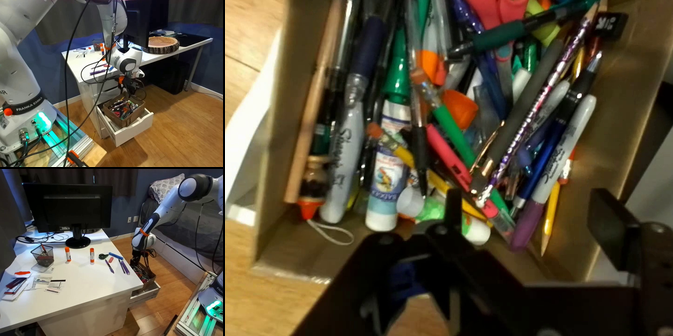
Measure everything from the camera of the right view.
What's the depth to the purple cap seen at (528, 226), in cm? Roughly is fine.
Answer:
27cm
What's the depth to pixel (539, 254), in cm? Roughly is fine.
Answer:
27cm
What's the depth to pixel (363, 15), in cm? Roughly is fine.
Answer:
21cm
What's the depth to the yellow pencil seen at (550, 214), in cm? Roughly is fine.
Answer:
26cm
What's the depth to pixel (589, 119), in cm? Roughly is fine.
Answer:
24cm
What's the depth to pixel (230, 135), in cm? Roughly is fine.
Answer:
24cm
